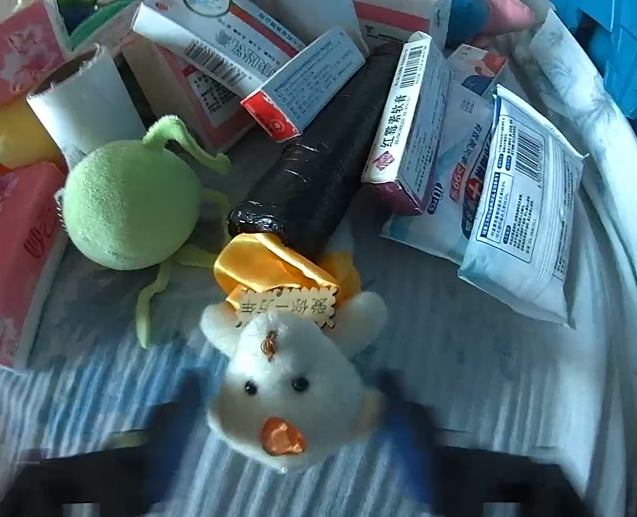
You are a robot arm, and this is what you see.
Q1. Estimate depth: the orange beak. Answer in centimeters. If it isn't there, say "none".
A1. 8.9 cm

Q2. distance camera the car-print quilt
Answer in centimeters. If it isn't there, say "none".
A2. none

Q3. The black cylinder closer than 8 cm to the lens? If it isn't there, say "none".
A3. nope

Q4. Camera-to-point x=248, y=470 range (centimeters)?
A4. 10.6 cm

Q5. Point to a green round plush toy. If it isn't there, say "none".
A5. x=131, y=205

